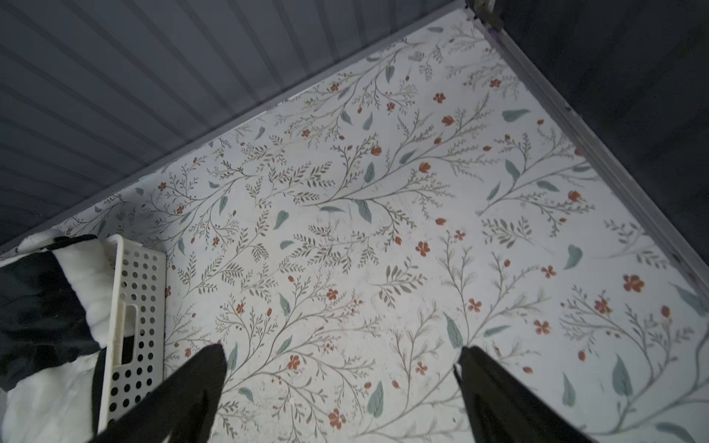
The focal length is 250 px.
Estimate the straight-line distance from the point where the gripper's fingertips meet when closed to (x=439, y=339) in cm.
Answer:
22.5

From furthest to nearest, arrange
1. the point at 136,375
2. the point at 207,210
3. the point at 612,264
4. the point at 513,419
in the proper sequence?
the point at 207,210
the point at 136,375
the point at 612,264
the point at 513,419

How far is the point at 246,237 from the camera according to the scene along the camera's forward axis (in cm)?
40.0

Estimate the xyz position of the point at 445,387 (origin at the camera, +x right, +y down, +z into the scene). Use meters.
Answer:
(0.106, 0.168, 0.264)

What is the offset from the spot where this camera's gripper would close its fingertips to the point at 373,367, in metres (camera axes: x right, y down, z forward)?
(0.032, 0.111, 0.193)

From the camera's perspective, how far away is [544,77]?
1.210 feet

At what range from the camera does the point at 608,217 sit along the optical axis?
0.271 m

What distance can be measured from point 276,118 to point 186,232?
0.251 m

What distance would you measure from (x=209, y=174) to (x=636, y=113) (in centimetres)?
60.9

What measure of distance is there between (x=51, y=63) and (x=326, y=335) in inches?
19.53

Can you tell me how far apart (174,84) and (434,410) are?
0.549 m

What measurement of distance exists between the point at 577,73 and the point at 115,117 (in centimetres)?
69.3

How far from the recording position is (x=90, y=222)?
1.710ft

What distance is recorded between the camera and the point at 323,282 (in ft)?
1.106

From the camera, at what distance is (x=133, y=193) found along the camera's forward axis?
0.511 metres

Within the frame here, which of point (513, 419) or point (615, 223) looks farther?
point (615, 223)

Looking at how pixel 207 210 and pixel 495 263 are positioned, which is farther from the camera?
pixel 207 210

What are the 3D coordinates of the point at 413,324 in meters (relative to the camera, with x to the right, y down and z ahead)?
(0.079, 0.116, 0.291)

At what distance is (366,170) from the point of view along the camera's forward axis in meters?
0.376

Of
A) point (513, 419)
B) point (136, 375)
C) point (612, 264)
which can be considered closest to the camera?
point (513, 419)

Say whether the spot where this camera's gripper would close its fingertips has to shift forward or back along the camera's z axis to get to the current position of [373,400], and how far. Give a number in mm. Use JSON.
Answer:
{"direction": "forward", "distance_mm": 183}

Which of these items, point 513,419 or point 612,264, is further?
point 612,264

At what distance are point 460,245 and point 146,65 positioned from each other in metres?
0.496

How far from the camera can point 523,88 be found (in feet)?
1.140

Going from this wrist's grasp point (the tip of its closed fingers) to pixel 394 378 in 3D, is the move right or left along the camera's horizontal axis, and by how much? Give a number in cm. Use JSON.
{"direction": "right", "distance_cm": 5.4}

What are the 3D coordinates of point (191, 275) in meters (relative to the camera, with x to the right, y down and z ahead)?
(-0.251, 0.088, 0.406)

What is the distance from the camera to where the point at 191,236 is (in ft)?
1.430
